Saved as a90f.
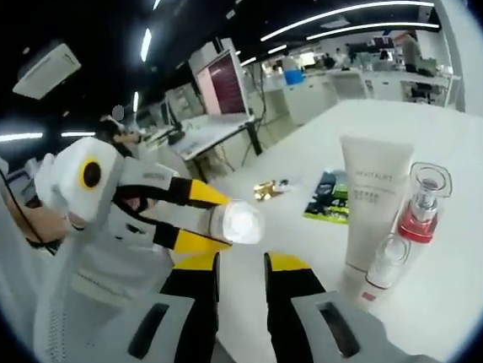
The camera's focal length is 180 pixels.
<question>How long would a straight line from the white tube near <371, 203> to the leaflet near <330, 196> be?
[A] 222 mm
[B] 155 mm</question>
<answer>A</answer>
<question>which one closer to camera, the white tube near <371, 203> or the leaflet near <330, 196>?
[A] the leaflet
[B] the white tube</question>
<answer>B</answer>
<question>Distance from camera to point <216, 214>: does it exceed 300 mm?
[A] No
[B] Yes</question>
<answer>A</answer>
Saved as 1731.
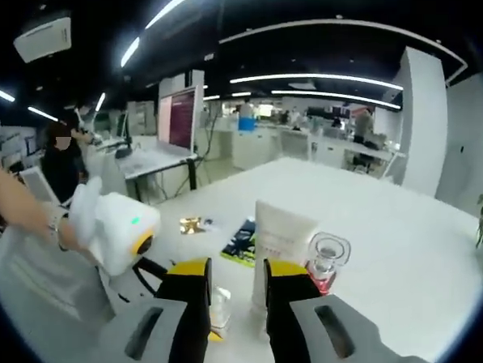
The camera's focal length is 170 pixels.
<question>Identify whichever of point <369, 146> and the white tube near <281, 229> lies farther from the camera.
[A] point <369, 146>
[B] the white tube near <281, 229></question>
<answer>A</answer>
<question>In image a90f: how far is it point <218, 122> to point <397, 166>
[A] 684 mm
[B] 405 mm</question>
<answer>A</answer>
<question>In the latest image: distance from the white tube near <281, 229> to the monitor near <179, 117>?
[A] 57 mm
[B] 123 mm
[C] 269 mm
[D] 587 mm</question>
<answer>D</answer>
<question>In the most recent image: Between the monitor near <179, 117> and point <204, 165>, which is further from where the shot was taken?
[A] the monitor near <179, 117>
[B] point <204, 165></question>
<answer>B</answer>
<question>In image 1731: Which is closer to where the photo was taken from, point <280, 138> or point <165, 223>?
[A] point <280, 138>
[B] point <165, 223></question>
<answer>B</answer>
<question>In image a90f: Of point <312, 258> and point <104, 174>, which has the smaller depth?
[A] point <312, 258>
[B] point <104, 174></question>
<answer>B</answer>
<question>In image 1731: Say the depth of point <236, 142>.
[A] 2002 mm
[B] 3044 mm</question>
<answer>B</answer>
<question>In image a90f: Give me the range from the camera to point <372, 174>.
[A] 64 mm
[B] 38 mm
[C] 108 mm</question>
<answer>C</answer>
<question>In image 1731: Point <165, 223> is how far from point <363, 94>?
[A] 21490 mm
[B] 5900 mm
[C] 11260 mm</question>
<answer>B</answer>
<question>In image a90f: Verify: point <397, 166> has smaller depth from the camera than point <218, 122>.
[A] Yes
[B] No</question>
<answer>A</answer>
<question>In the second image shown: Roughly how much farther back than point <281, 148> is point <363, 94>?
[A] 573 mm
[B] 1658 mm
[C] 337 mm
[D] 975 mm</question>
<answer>B</answer>
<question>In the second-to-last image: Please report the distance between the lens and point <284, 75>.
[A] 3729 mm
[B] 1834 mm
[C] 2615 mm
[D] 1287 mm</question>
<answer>C</answer>
